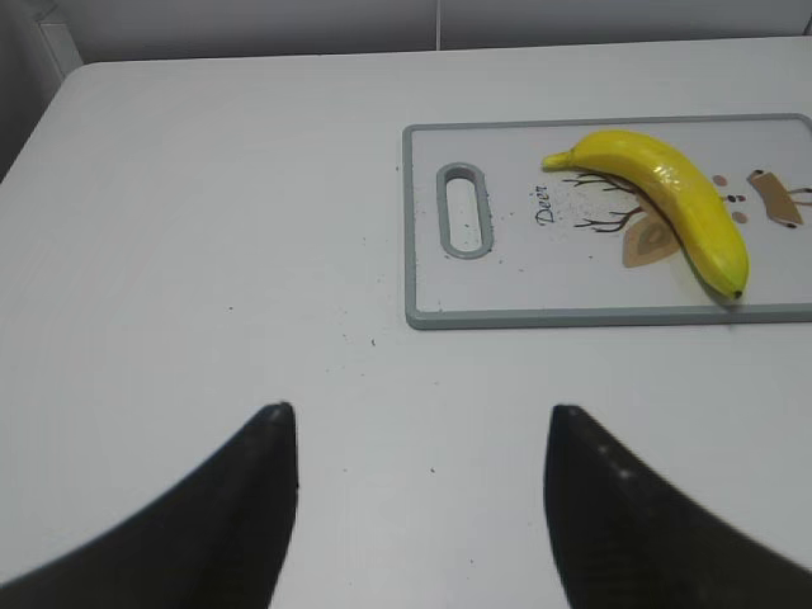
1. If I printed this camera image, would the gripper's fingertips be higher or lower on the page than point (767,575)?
The gripper's fingertips are higher in the camera image.
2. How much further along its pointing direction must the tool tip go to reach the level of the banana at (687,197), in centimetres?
Around 34.1 centimetres forward.
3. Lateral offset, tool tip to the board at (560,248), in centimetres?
For the board at (560,248): 10.7 centimetres right.
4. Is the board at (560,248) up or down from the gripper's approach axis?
Move the gripper down.
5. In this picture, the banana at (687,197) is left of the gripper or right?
I'm going with right.
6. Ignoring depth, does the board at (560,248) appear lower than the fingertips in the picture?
No.
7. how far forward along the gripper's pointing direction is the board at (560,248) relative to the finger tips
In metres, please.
About 0.339 metres.
